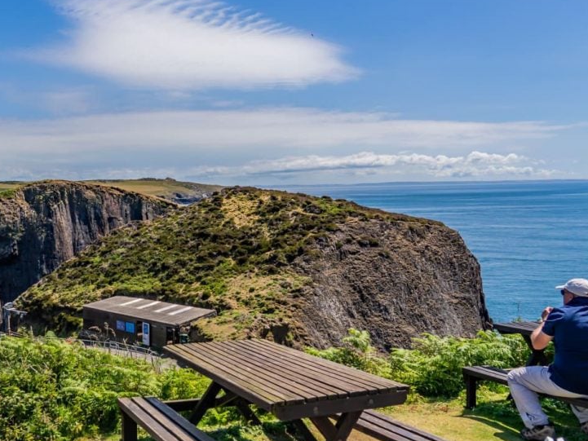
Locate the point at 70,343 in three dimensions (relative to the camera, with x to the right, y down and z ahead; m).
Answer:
(-3.32, 1.83, 8.96)

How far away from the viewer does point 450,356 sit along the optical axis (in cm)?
945

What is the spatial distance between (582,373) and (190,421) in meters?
4.15

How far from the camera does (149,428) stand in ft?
19.2

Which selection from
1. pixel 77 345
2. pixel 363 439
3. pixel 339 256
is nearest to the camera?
pixel 363 439

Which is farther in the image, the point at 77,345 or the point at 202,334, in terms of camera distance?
the point at 202,334

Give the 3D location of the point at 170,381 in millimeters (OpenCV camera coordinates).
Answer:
(-1631, 2131, 8088)

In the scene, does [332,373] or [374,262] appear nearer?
[332,373]

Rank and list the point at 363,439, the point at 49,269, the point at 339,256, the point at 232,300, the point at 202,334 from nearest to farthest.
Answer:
the point at 363,439
the point at 202,334
the point at 232,300
the point at 339,256
the point at 49,269

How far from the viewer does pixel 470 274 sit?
149 ft

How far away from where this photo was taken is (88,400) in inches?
288

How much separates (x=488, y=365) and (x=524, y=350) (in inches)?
48.6

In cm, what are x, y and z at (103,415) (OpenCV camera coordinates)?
(-229, 235, 730)

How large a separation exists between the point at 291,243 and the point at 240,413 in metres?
33.4

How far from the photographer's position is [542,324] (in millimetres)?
6591

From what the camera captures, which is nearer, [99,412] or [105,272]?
[99,412]

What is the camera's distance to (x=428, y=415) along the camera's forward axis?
27.3 ft

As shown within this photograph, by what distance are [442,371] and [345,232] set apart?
33.4 m

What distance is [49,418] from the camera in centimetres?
690

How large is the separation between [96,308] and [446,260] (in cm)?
2489

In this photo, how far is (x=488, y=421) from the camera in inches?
315

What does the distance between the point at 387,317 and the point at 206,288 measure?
1141cm

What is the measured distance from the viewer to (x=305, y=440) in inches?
260
